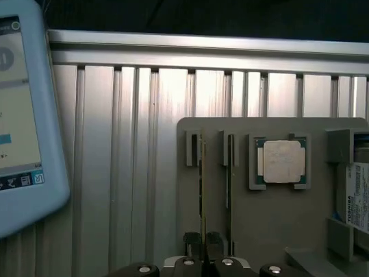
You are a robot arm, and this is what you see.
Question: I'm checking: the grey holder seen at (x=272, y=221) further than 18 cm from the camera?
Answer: Yes.

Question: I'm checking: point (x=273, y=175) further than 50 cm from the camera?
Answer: No.

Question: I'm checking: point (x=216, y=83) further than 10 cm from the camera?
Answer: Yes.

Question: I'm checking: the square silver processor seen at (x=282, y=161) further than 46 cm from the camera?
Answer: No.

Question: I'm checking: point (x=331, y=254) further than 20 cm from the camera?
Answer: Yes.

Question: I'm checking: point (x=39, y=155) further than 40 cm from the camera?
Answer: No.

